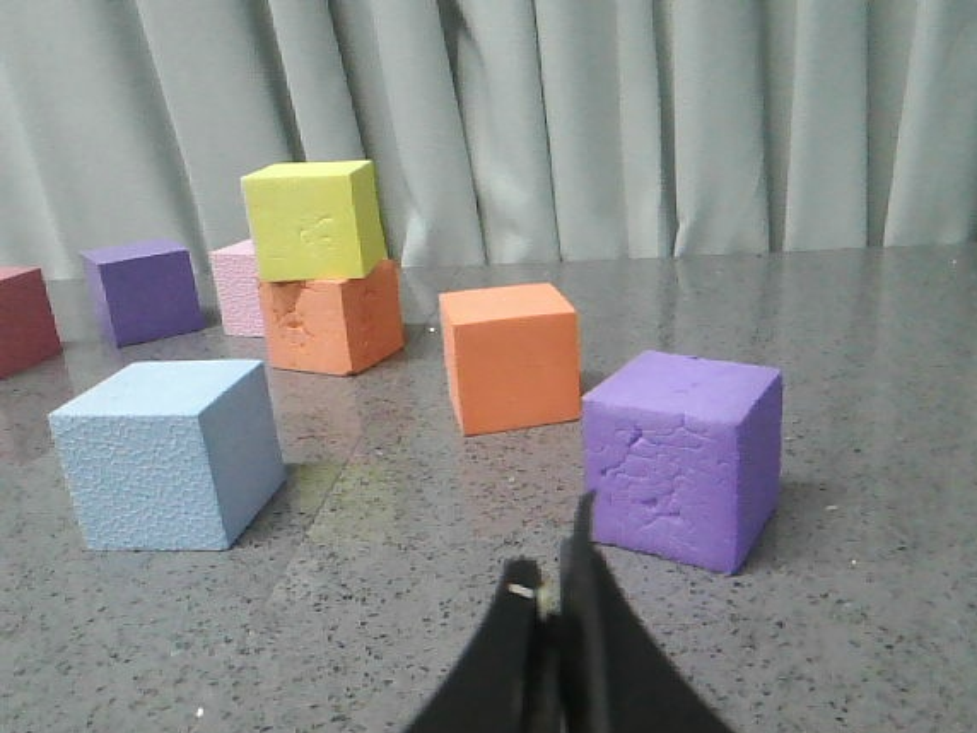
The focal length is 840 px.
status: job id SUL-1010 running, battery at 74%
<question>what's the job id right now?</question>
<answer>the job id is SUL-1010.</answer>
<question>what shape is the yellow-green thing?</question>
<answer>a cube</answer>
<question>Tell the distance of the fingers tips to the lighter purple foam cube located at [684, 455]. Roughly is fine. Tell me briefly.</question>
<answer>Looks like 18cm.</answer>
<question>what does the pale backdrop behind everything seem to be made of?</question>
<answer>it looks like it's made of pleated fabric.</answer>
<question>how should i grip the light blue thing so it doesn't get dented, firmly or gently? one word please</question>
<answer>gently</answer>
